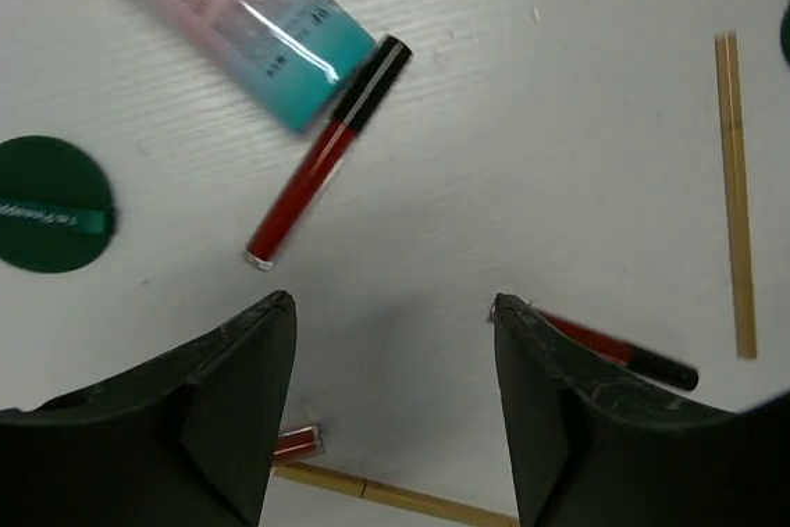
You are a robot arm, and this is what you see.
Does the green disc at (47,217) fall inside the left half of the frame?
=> Yes.
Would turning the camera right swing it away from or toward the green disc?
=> Away from.
